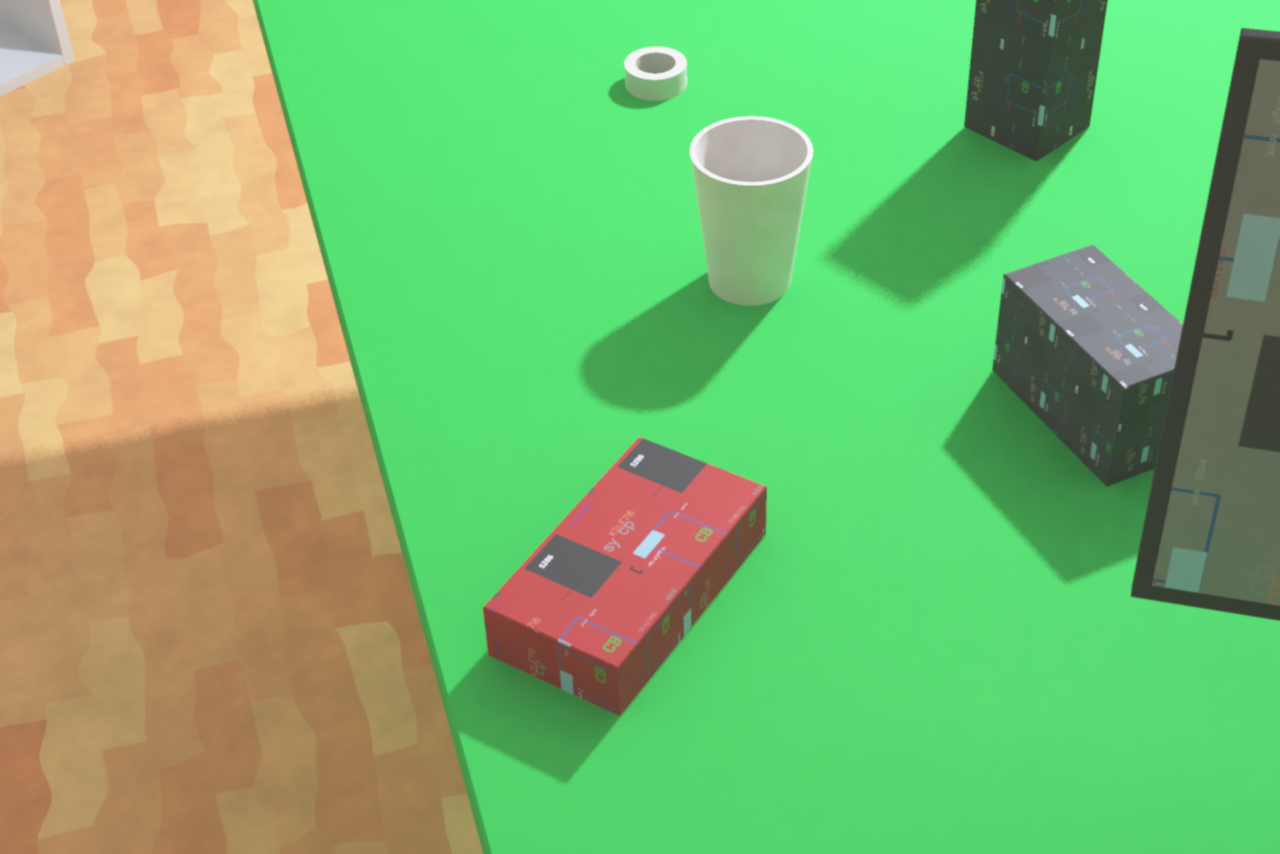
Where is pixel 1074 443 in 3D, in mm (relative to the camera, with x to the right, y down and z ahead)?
(266, 10, 1221)

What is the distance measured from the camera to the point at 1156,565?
3.211 feet

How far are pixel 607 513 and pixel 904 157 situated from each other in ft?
1.54

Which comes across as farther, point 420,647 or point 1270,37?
point 420,647

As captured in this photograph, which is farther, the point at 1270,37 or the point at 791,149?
the point at 791,149

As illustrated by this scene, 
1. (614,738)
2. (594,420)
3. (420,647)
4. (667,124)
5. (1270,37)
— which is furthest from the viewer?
(420,647)

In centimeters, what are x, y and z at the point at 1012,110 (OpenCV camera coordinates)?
(27.2, -23.1, 145.6)

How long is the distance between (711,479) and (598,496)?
67 millimetres

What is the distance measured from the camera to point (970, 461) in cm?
122.4

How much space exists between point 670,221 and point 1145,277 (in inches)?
13.07

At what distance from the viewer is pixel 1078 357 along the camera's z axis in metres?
1.19

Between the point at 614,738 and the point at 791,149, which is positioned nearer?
the point at 614,738

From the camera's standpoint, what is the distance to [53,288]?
2447mm

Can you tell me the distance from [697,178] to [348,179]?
31.1cm

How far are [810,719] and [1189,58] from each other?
747 millimetres

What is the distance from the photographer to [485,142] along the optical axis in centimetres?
150.4

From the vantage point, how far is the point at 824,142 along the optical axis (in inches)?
58.71

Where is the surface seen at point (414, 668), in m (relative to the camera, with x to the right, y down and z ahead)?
(-0.222, 0.238, 1.964)

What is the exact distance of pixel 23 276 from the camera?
8.094ft

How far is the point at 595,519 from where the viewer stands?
113.6 cm

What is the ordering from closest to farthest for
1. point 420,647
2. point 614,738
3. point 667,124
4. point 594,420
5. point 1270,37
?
point 1270,37
point 614,738
point 594,420
point 667,124
point 420,647

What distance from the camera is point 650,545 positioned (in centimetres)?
112.0

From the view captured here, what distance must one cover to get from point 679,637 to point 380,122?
58.6 cm
